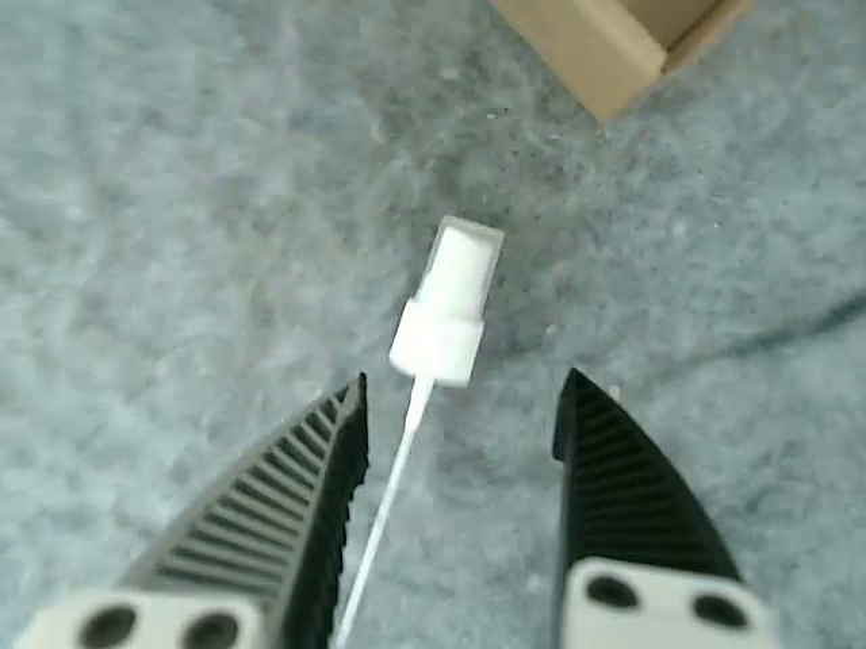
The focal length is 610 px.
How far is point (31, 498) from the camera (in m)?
0.20
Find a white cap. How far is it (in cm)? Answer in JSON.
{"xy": [440, 330], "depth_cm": 15.7}
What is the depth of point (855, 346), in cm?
16.4
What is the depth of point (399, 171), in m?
0.17
